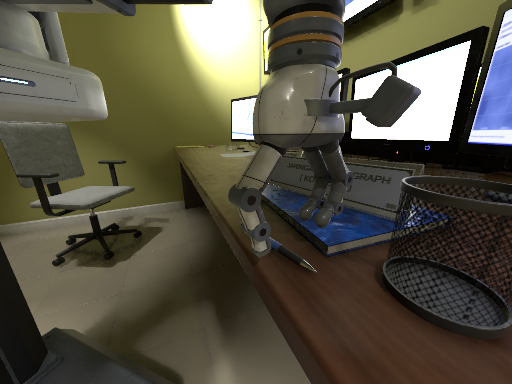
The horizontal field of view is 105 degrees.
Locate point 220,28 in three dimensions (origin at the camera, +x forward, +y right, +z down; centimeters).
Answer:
(210.5, -38.4, -176.7)

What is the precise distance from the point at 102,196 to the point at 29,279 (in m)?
0.653

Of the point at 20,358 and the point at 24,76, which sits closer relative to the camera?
the point at 24,76

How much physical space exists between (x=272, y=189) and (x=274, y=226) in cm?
15.3

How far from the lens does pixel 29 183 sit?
1.307 m

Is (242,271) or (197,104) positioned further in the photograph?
(197,104)

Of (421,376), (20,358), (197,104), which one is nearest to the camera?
(421,376)

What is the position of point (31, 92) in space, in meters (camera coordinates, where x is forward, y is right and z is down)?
(0.302, -0.348, -0.154)

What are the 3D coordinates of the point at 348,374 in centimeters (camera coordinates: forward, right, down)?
(11.6, 5.5, 10.8)

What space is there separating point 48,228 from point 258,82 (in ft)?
9.026

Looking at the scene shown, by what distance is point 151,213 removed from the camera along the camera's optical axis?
2.283 m

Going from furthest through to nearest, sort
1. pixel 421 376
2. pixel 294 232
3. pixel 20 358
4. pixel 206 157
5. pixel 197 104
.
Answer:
1. pixel 197 104
2. pixel 206 157
3. pixel 20 358
4. pixel 294 232
5. pixel 421 376

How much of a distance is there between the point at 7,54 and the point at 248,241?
43.5cm

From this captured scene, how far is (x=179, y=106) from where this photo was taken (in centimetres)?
213.6

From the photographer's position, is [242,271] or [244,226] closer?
[244,226]

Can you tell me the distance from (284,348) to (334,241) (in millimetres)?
869

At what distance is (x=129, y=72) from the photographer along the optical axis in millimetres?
1888

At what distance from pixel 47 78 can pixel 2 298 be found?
516 millimetres

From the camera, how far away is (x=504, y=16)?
425mm

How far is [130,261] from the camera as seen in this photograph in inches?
56.01

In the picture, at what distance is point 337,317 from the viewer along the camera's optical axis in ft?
0.496

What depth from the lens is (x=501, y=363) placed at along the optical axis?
120 mm

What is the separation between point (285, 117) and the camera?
5.57 inches
